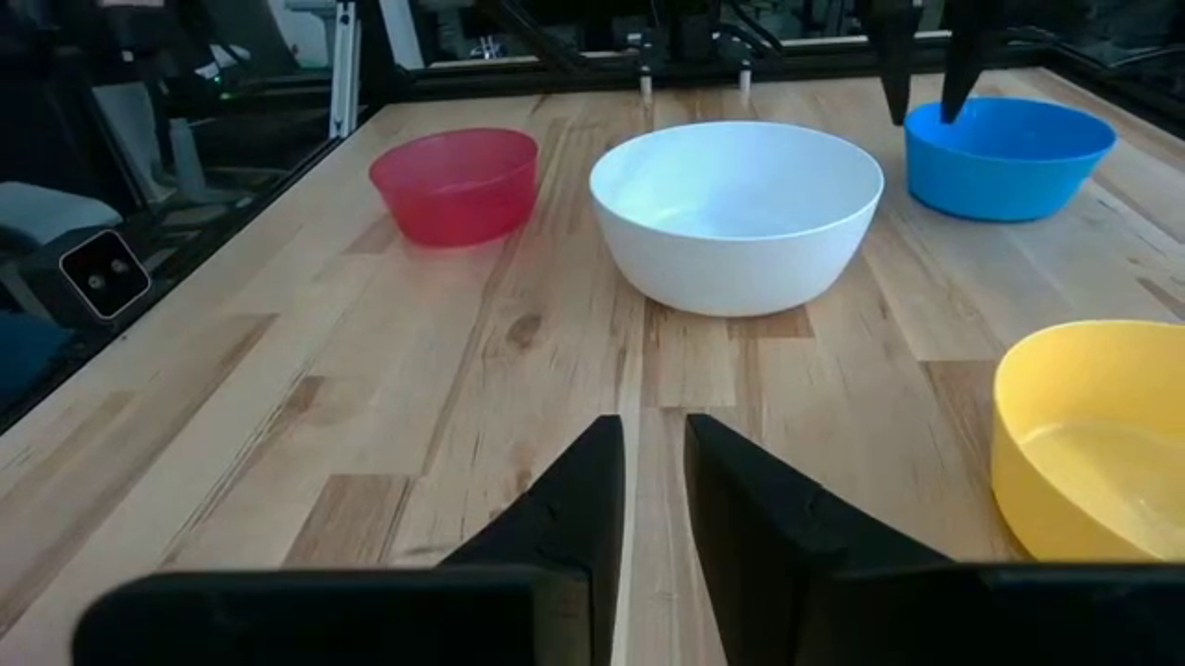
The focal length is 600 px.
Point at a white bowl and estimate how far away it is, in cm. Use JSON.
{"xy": [734, 200], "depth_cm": 40.7}
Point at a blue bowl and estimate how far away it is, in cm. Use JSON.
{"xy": [997, 165], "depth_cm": 35.8}
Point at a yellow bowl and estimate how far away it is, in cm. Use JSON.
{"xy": [1087, 444], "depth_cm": 24.1}
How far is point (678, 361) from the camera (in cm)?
30.7
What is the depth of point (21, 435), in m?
0.302
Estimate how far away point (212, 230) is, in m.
0.469
